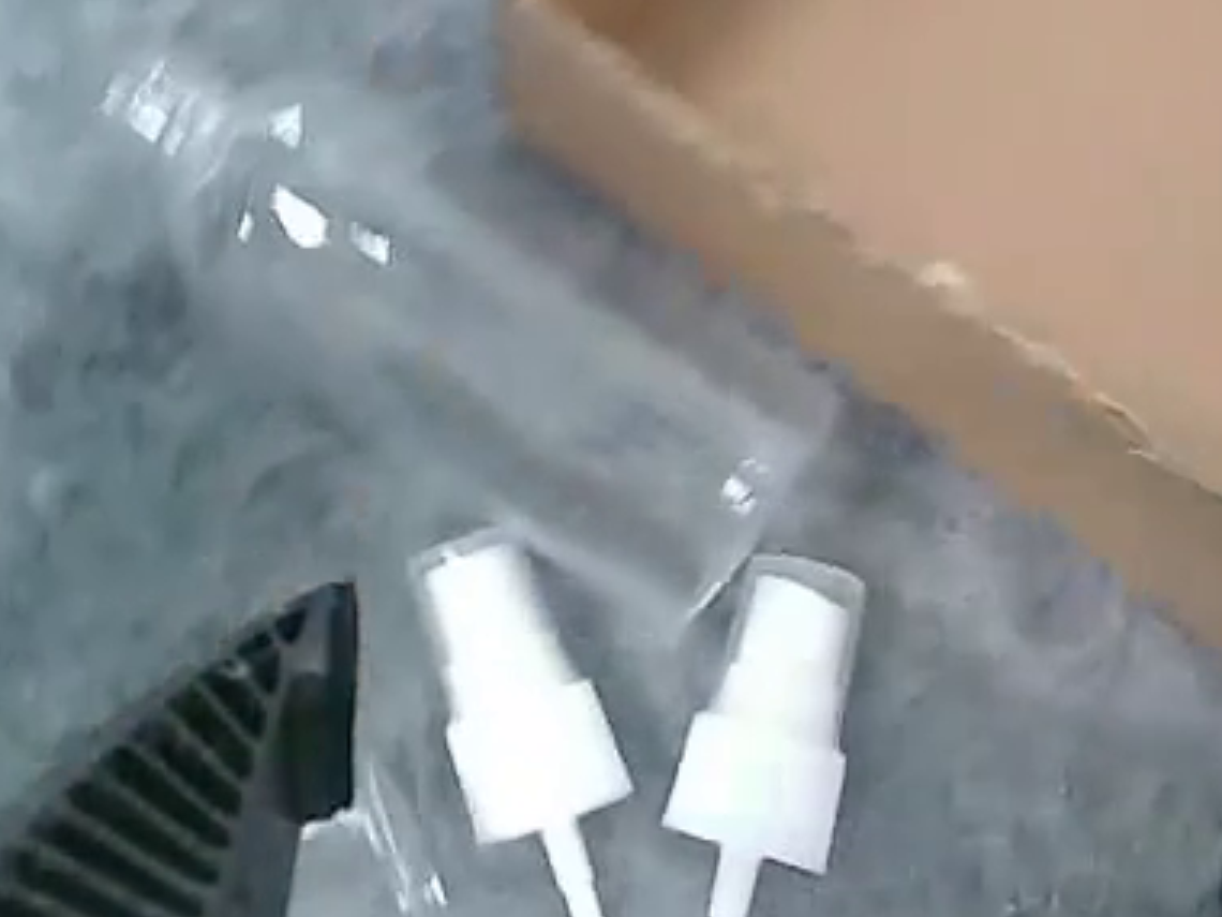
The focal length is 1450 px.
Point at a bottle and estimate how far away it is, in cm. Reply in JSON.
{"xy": [326, 249], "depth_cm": 23.7}
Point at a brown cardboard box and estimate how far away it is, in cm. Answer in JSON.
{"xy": [1098, 143], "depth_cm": 24.2}
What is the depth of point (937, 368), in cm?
20.9
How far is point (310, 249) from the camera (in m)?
0.237
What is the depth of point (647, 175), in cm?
22.3
